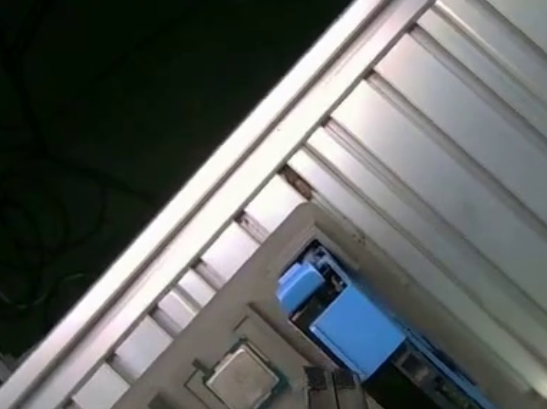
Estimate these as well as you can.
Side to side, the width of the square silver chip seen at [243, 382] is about 3.4cm.
